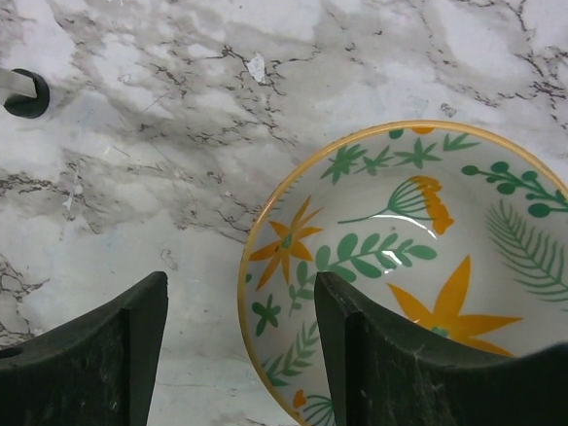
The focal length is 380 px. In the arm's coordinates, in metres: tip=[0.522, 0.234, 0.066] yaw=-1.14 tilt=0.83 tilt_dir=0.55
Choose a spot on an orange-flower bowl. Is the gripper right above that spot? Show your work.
Orange-flower bowl: pixel (439, 217)
Spot straight below the gripper: (241, 278)
Gap right in the image ≈ 0.083 m
Gap up in the image ≈ 0.022 m
Image right, in the arm's axes = (cos(yaw), sin(yaw)) = (cos(-1.14), sin(-1.14)) = (0.418, -0.909)
Image up, in the arm's axes = (-sin(yaw), cos(yaw)) = (0.909, 0.418)
Move = gap right * image right + gap up * image up = 0.083 * (0.418, -0.909) + 0.022 * (0.909, 0.418) = (0.055, -0.066) m
New position = tip + move = (0.522, 0.234) + (0.055, -0.066) = (0.577, 0.168) m
Length of the move = sqrt(0.055^2 + (-0.066)^2) = 0.086 m
Lined up (within 0.02 m)? 0.086 >= 0.02, so no
